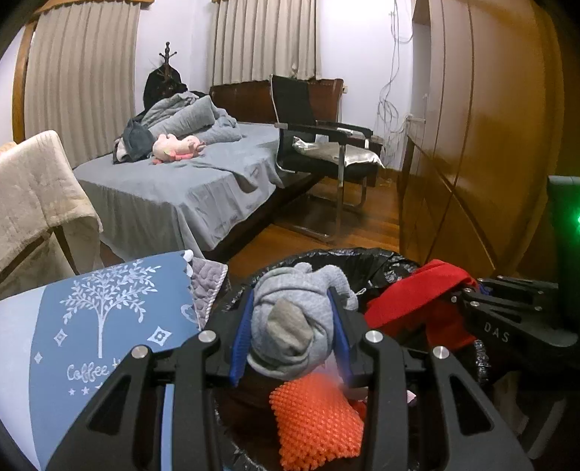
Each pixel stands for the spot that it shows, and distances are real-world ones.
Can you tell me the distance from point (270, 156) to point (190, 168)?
1.616ft

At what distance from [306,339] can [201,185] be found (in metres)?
0.845

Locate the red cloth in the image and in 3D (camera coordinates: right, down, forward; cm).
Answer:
(420, 300), at (9.8, 4.8, 14.7)

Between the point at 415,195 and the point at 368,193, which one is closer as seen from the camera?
the point at 415,195

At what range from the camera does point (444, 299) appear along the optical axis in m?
0.151

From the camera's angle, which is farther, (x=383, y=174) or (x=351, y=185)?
(x=383, y=174)

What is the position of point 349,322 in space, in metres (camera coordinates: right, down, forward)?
(0.025, 0.036, 0.089)

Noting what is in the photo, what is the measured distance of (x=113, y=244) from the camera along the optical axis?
1.139 metres

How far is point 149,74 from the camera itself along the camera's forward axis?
1986 millimetres

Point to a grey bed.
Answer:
(185, 188)

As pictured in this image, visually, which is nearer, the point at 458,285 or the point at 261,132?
the point at 458,285

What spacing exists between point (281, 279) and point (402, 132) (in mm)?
2521

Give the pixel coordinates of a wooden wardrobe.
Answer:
(487, 136)

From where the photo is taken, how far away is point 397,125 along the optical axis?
2027mm

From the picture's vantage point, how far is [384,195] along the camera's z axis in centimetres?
201.7

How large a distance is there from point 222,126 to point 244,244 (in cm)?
94.2

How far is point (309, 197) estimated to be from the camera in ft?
5.951

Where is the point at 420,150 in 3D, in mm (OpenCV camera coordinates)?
(752, -492, 1101)

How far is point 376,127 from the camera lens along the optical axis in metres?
2.138

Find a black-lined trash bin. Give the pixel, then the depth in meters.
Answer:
(349,257), 0.339 meters

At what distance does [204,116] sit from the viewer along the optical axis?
4.521ft

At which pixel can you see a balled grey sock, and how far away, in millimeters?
(293, 322), 95 millimeters

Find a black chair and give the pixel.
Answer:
(319, 140)
